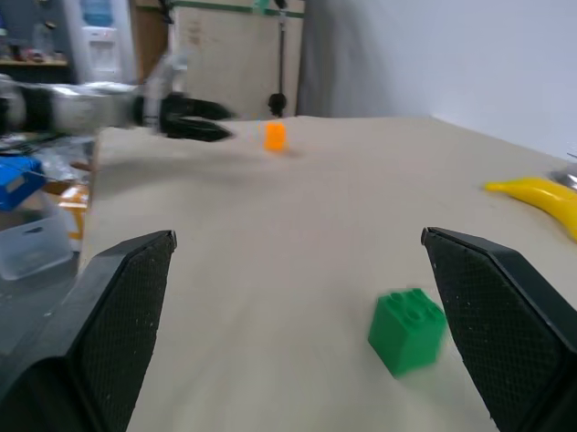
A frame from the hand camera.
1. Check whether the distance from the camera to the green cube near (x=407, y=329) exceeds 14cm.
yes
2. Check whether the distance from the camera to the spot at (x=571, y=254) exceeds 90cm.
no
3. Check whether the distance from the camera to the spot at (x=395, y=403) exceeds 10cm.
yes
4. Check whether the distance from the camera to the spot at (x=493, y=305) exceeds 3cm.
yes
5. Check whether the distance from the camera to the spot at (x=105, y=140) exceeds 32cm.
yes
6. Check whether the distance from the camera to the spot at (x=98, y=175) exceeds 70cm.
no
